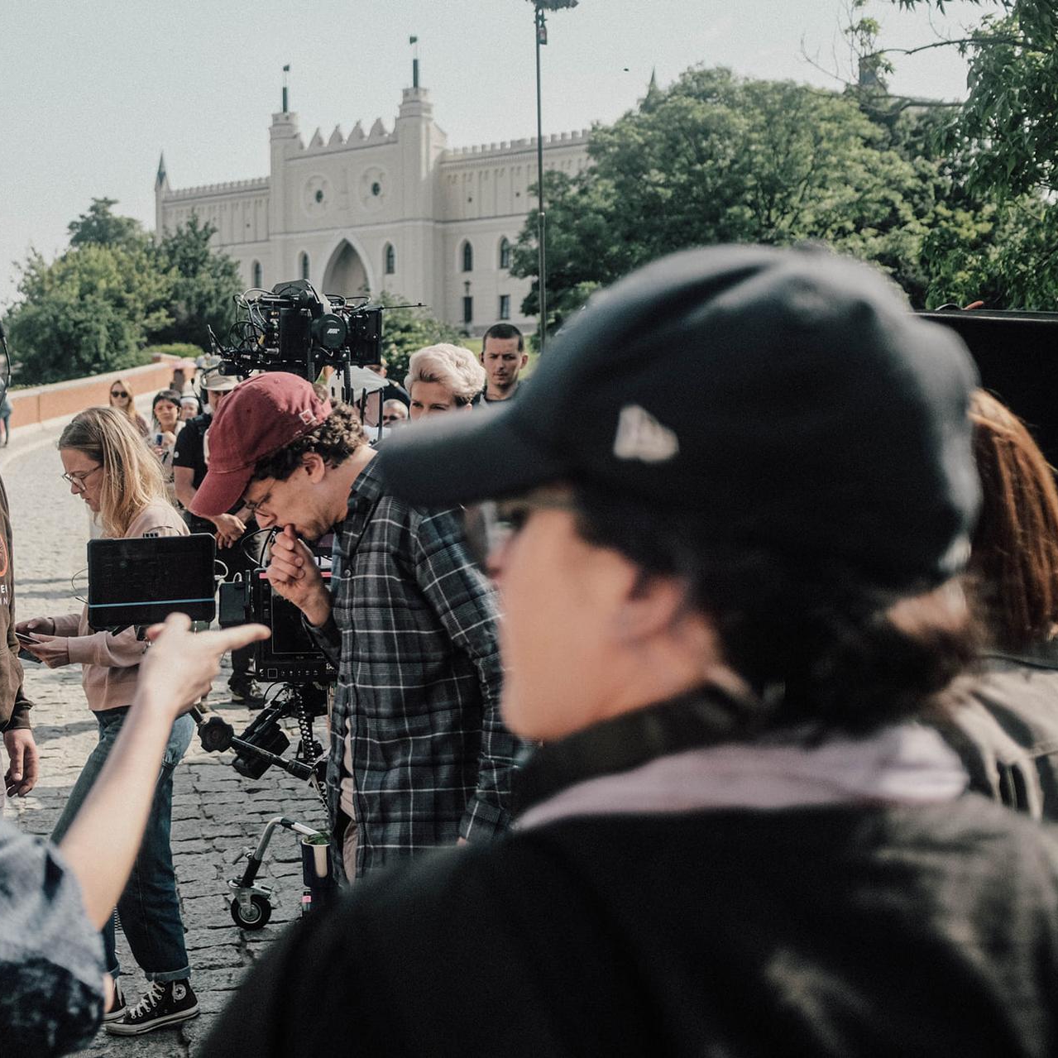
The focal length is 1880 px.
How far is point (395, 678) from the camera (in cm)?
192.6
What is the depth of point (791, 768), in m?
1.00
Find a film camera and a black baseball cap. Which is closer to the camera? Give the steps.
Film camera: pixel (301, 332), depth ~ 424.1 cm
Black baseball cap: pixel (738, 414), depth ~ 99.6 cm
Compare the depths: 99.6 < 424.1
Answer: black baseball cap
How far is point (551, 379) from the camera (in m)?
1.04
